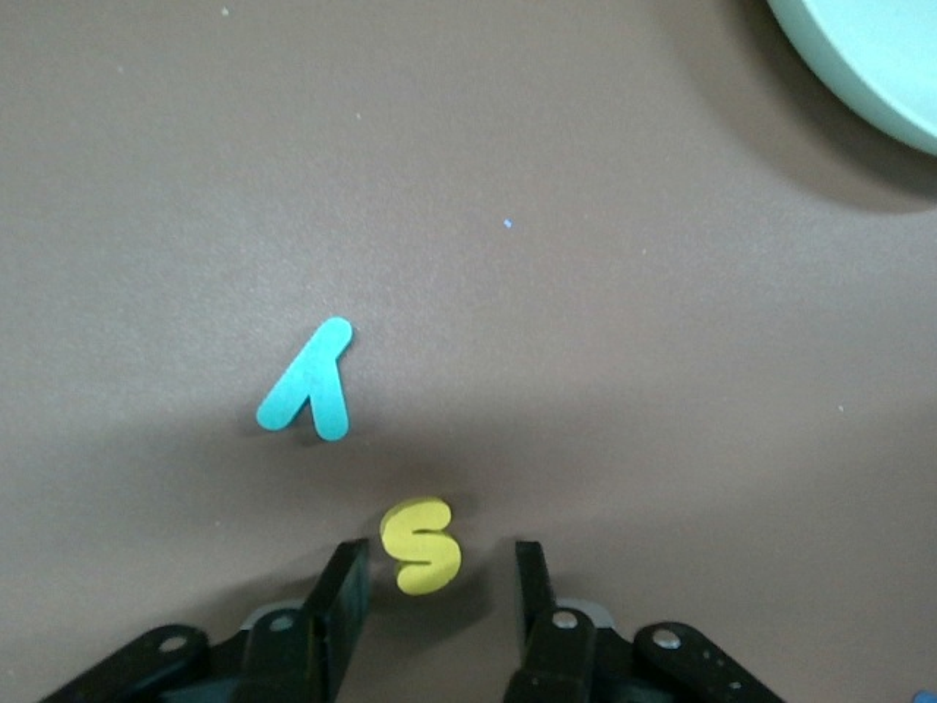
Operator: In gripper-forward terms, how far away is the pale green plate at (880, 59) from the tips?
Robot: 4.3 centimeters
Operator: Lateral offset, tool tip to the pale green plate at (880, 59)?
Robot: Right: 15.0 centimeters
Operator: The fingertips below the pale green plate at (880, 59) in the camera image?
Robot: Yes
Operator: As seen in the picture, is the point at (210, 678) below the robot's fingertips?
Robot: Yes
